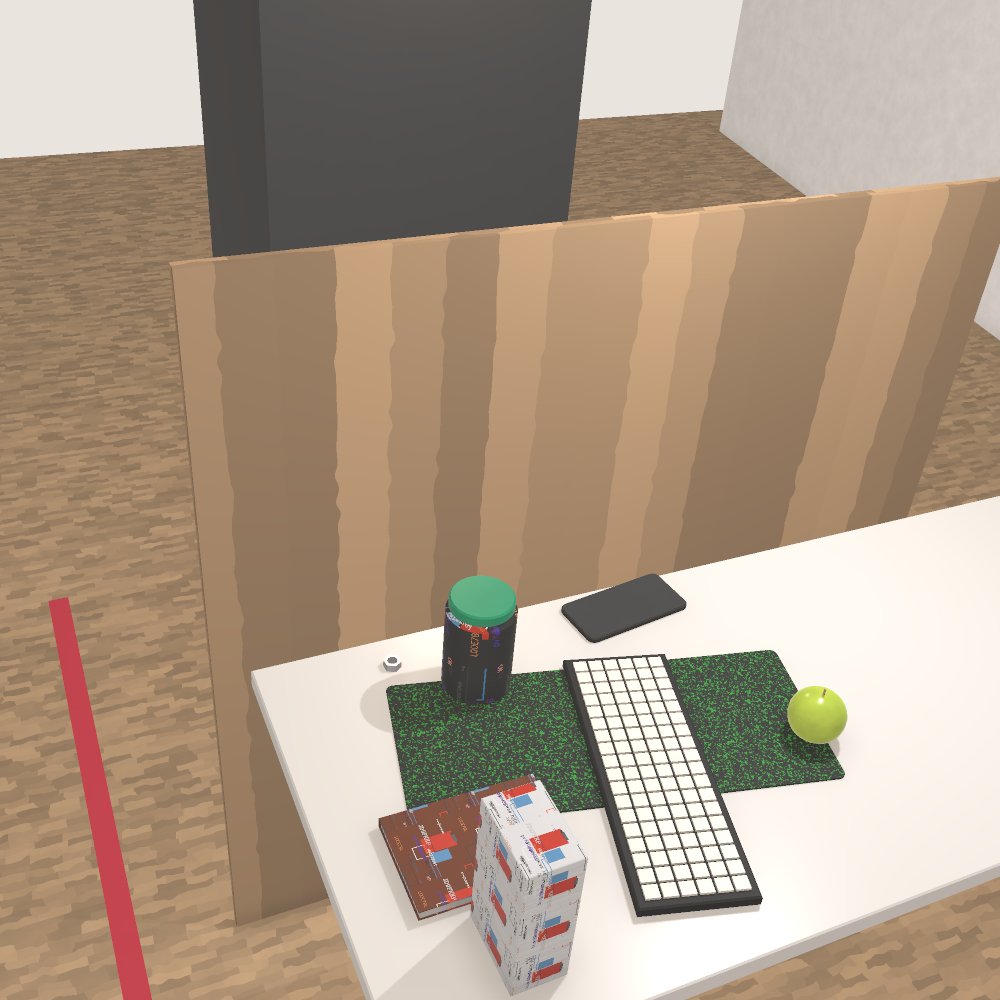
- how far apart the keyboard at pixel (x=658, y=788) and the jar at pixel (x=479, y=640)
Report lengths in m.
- Approximately 0.25 metres.
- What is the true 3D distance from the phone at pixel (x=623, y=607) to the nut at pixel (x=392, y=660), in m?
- Approximately 0.32 metres.
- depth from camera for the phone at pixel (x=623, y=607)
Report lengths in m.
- Approximately 1.53 metres.
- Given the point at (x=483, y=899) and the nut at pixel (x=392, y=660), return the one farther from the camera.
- The nut at pixel (x=392, y=660).
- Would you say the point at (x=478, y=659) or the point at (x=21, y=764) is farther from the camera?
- The point at (x=21, y=764).
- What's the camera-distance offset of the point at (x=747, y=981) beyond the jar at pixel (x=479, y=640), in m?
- Approximately 0.72 metres.
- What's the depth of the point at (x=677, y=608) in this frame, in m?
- Approximately 1.54 metres.
